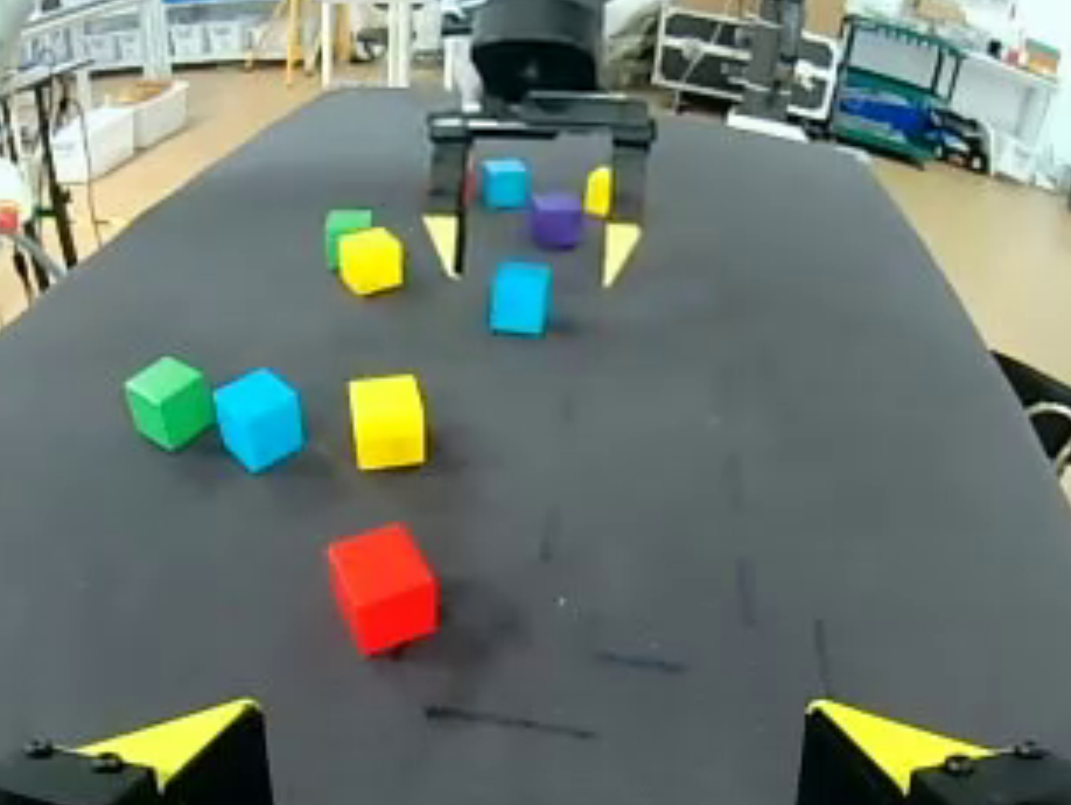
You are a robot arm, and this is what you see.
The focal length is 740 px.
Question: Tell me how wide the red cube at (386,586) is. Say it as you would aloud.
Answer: Thirty-three millimetres.

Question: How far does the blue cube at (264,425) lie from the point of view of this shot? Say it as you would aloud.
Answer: Three hundred nine millimetres.

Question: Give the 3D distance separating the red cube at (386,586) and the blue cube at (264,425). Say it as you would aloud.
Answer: One hundred thirteen millimetres.

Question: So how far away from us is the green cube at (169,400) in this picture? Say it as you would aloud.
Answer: Three hundred nine millimetres.

